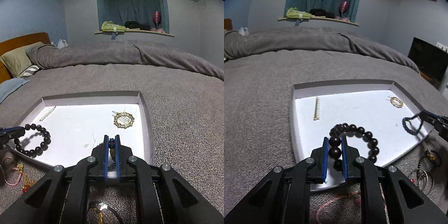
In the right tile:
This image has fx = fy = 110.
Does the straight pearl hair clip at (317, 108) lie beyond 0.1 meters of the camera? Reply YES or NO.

YES.

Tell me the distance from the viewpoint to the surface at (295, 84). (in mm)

200 millimeters.

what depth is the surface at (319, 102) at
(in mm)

221 millimeters.

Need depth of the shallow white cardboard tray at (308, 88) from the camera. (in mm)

215 millimeters.

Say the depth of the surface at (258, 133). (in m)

0.142 meters.

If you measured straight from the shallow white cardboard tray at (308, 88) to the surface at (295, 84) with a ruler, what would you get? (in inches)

1.1 inches.

